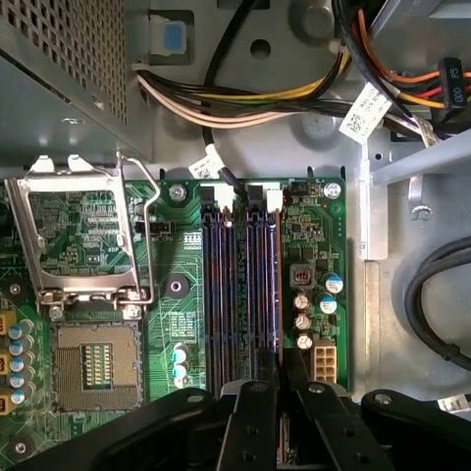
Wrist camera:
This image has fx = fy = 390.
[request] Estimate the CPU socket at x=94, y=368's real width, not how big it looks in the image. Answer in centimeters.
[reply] about 4.1 cm
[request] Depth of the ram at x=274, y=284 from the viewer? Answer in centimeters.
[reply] about 16.9 cm
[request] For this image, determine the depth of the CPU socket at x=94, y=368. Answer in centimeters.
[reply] about 17.9 cm
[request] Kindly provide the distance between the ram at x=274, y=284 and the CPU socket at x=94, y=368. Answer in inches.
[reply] about 3.7 in
